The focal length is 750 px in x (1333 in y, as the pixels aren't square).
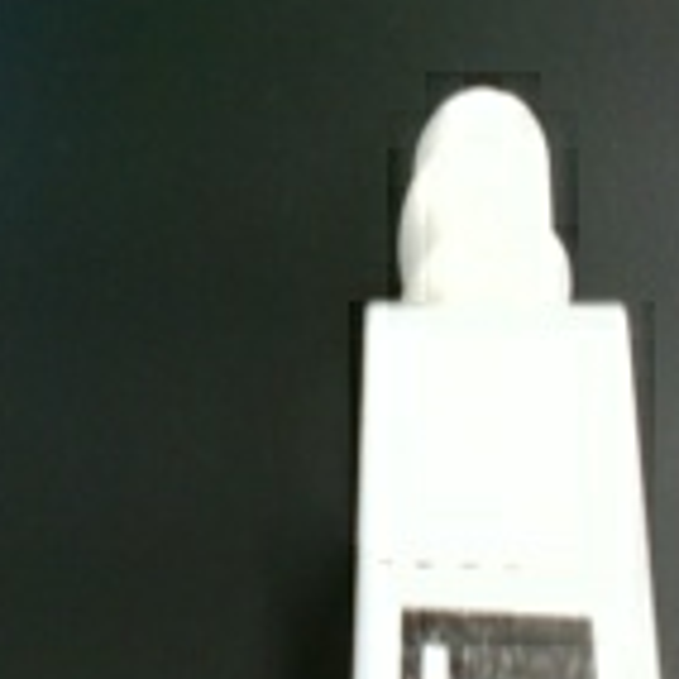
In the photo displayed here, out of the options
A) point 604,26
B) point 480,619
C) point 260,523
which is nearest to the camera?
point 480,619

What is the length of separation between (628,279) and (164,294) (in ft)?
0.261

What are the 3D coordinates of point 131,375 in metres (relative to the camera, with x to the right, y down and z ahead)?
(-0.035, 0.003, 0.129)

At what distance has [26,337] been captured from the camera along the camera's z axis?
13.4 cm

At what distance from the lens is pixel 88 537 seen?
12.0cm

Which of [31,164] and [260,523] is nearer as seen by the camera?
[260,523]

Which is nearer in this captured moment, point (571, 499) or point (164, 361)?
point (571, 499)

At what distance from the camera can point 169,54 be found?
0.154 m

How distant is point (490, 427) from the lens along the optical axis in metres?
0.084

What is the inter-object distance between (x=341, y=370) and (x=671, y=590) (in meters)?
0.054

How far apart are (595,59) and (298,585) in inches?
3.15

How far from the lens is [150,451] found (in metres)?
0.124

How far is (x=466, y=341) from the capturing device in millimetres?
88

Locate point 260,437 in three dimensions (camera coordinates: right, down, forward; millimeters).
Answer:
(-13, 9, 123)

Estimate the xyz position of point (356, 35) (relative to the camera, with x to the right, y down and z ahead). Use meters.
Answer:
(0.003, -0.034, 0.151)

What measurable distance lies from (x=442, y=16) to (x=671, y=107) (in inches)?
1.72

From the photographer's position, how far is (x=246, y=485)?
12.0 centimetres

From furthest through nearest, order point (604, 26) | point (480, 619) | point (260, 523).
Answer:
point (604, 26)
point (260, 523)
point (480, 619)

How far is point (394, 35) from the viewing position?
150mm

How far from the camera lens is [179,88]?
0.150m

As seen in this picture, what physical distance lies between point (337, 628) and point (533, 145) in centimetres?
4.9

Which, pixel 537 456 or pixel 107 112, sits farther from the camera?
pixel 107 112

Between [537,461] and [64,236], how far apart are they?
94 mm
